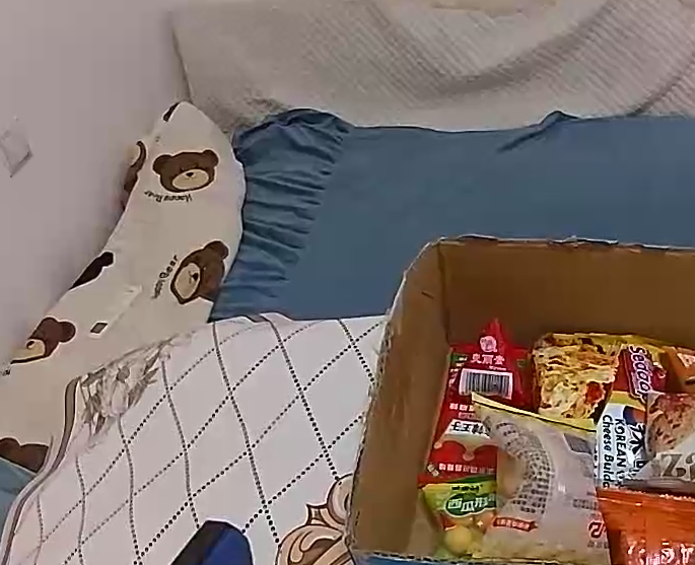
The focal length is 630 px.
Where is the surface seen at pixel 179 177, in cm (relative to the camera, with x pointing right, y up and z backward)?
(-40.1, 24.6, -141.3)

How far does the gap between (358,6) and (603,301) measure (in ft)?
4.33

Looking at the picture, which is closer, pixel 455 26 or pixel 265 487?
pixel 265 487

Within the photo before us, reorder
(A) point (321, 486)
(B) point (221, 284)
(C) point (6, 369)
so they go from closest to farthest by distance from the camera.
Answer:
1. (A) point (321, 486)
2. (C) point (6, 369)
3. (B) point (221, 284)

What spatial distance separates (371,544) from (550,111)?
1.45 meters

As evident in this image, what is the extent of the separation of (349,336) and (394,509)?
20.4 centimetres

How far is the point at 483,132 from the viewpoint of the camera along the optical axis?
1533mm

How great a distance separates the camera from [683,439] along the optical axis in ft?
1.03

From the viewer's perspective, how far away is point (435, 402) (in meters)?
0.45

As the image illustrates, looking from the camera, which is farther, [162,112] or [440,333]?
[162,112]

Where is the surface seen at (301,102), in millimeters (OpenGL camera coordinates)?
(-142, 495, -1690)

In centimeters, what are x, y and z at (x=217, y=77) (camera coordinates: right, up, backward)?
(-39.2, 58.0, -170.0)

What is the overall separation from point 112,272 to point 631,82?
4.343 feet

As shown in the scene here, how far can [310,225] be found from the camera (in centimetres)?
138.3

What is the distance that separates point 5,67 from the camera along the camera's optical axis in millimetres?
1082

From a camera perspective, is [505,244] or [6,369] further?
[6,369]

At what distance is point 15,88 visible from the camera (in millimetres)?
1118

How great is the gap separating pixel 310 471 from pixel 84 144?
3.858ft

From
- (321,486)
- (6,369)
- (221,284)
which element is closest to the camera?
(321,486)

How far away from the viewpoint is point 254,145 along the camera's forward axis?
66.21 inches

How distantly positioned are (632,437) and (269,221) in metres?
1.16

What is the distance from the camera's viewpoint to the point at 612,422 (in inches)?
14.55

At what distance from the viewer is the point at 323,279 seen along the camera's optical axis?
1.24 metres
